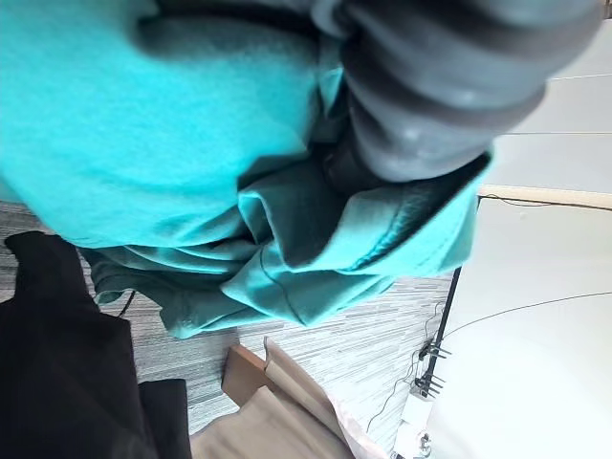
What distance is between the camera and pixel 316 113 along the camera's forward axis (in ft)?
0.203

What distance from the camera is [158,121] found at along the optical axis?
0.056m

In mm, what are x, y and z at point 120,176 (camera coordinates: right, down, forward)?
(-43, -13, 64)

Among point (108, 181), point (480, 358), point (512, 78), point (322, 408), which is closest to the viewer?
point (512, 78)

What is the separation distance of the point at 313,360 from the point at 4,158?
132.6 centimetres

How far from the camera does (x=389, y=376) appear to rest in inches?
81.23

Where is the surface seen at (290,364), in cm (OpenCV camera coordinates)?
(-6.4, 34.0, 76.9)

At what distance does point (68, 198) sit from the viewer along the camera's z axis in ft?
0.223

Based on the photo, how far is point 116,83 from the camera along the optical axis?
0.049 metres

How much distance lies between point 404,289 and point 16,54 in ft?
6.786

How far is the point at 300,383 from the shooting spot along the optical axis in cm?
70.0

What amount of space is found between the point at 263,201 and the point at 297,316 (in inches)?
2.15

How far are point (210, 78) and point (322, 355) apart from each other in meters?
1.387

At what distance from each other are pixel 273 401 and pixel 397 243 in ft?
2.393

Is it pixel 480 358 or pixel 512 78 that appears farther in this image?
pixel 480 358

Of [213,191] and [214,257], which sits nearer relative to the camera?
[213,191]

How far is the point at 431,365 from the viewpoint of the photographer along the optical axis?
95.83 inches

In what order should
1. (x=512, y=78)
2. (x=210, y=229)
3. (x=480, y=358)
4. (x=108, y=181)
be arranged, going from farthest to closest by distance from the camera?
(x=480, y=358)
(x=210, y=229)
(x=108, y=181)
(x=512, y=78)

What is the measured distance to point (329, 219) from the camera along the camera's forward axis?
73 millimetres

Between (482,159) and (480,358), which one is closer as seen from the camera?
(482,159)

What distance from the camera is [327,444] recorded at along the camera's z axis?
0.579 meters

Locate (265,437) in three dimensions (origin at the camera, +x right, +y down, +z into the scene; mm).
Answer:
(-97, 398, 572)

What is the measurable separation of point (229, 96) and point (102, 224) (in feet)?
0.168
